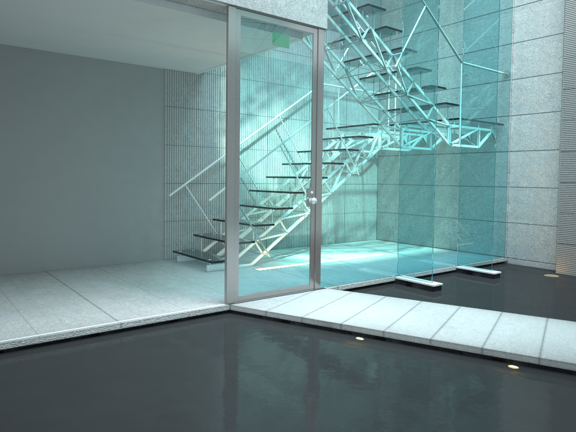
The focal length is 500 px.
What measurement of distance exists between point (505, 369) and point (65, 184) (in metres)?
3.96

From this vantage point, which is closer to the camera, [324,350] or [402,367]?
[402,367]

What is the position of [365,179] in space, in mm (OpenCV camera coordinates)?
(665, -167, 4257)

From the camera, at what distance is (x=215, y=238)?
5009 mm

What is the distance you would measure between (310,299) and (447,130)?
239 cm

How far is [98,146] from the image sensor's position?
15.8 feet

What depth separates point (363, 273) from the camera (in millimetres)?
4284

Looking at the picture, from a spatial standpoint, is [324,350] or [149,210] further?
[149,210]

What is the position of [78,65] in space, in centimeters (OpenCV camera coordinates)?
(-197, -125, 468)

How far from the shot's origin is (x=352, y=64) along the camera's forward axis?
13.5 ft

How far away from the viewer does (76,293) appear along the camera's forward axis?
147 inches

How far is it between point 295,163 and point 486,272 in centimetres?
234

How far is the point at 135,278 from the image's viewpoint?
14.1 ft

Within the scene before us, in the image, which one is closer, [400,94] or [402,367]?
[402,367]

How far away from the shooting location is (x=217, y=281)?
4217 mm

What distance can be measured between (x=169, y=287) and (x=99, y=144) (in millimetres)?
1727

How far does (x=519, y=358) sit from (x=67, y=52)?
14.3 ft

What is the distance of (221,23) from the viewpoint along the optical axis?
12.0 ft

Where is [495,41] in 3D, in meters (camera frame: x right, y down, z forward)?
(1.99, -1.50, 4.77)

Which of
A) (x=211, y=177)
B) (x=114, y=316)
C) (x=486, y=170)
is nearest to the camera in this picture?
(x=114, y=316)

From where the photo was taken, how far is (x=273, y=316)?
129 inches

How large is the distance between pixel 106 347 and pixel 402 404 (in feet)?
5.27

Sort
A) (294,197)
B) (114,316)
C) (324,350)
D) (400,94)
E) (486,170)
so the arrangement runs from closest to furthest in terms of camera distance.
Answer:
(324,350) < (114,316) < (294,197) < (400,94) < (486,170)
